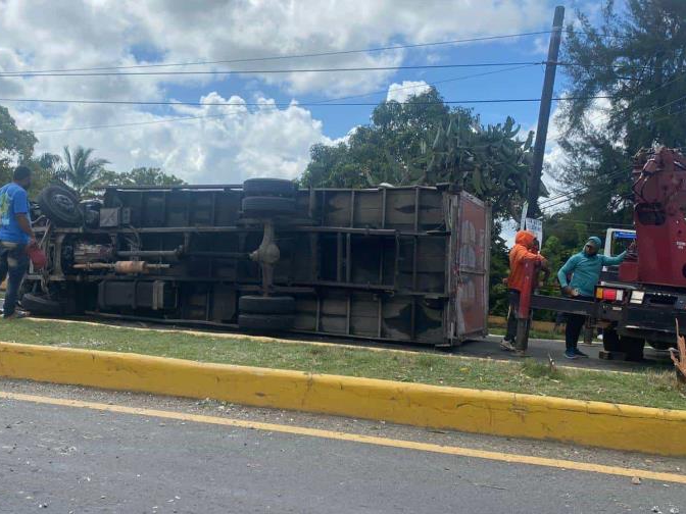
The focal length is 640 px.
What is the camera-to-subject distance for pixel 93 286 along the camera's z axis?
32.9ft

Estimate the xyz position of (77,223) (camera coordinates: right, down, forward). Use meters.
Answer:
(-4.02, -0.50, 9.47)

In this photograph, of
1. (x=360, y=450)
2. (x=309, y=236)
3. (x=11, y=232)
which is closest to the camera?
(x=360, y=450)

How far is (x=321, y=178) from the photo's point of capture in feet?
92.7

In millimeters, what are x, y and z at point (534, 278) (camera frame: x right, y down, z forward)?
(2310, 265, 7847)

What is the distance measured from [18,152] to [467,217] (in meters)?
33.1

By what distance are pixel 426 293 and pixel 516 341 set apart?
137cm

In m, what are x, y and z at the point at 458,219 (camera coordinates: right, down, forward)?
(1.47, -0.47, 8.21)

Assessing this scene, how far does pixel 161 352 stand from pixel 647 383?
4.15m

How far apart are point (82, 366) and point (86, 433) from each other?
1280 mm

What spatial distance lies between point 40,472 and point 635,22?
86.9ft

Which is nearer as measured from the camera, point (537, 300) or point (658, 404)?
point (658, 404)

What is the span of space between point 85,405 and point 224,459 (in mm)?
1521

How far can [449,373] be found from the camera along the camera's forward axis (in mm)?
5432

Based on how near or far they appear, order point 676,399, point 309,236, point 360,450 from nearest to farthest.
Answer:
point 360,450
point 676,399
point 309,236

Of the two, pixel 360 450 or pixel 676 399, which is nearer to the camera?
pixel 360 450

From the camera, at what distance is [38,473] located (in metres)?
3.38

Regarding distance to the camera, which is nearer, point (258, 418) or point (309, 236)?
point (258, 418)

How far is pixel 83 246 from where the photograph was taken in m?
9.58

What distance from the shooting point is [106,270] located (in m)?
9.40

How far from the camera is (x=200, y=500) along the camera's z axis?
10.4 feet

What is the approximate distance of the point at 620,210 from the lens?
80.2 ft

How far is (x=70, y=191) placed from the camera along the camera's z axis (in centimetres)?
966
